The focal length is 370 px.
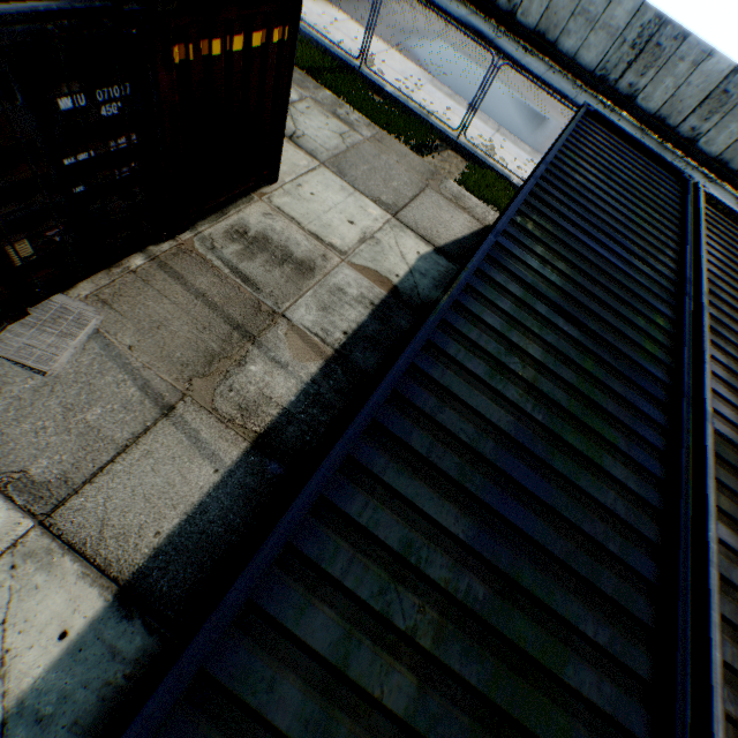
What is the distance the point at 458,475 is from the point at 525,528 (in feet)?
1.82

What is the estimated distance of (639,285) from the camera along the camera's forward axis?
4.63 meters

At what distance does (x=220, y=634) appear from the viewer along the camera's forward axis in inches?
62.7

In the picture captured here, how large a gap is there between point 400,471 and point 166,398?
12.7 feet

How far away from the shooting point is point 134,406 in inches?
186

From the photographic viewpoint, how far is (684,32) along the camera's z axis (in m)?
16.3

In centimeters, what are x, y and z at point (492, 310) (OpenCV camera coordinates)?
(116, -54, 345)

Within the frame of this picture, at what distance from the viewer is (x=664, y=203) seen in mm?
6348

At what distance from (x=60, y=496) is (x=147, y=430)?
1.04 meters

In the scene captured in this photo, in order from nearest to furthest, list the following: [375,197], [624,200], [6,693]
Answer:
[6,693] → [624,200] → [375,197]

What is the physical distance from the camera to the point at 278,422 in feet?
17.2

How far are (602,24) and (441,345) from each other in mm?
23842

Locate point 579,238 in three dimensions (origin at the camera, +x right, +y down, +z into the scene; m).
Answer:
(2.66, -1.66, 4.67)

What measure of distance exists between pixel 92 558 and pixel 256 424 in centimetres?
220

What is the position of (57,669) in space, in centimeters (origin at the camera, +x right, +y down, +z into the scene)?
(-290, 279, 343)

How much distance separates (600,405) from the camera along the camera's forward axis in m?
3.28

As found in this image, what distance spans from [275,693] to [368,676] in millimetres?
441

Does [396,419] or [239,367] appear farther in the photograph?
[239,367]

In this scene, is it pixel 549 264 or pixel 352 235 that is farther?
pixel 352 235

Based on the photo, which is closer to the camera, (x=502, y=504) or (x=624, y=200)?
(x=502, y=504)

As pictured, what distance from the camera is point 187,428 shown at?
15.8ft

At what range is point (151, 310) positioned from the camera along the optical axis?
17.8ft

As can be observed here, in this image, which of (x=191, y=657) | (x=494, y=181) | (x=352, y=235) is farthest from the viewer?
(x=494, y=181)
